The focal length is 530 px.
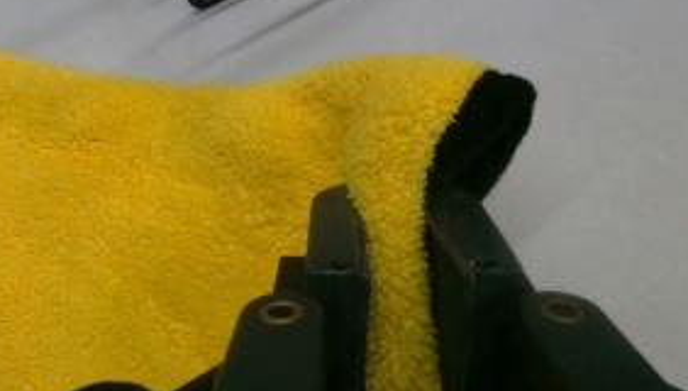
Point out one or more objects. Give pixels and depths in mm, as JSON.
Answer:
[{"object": "cloth", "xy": [64, 260], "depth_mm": 123}]

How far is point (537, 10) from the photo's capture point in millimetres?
209

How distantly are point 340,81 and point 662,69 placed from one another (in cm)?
14.7

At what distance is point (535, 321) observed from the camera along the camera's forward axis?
6.7 cm

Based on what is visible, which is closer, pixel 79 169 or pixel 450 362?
pixel 450 362

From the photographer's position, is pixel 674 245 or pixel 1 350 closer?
pixel 1 350

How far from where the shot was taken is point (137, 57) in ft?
0.64

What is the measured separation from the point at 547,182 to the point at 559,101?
0.04 m

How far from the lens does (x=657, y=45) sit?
20.2 centimetres

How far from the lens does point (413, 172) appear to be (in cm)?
9.2

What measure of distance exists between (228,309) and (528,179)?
107 mm

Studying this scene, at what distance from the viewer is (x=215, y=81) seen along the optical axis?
188 mm

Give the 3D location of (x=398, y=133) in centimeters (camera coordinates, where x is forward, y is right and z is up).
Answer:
(9.4, 1.0, 1.1)

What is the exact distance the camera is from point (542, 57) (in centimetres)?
19.8

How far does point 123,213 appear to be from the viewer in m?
0.13

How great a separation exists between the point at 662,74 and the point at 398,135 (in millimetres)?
151

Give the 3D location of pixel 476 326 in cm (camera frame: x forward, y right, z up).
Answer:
(7.4, 1.8, -1.8)

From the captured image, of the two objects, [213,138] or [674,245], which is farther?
[674,245]
